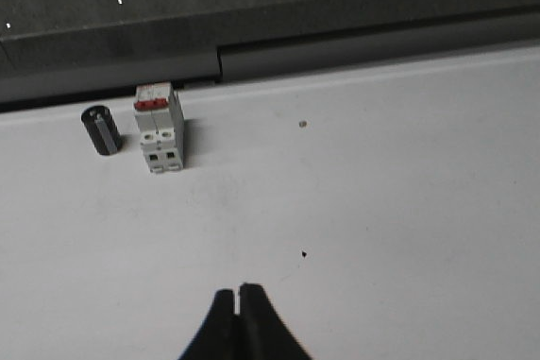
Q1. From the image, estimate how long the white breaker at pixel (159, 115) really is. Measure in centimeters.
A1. That's around 8.6 centimetres.

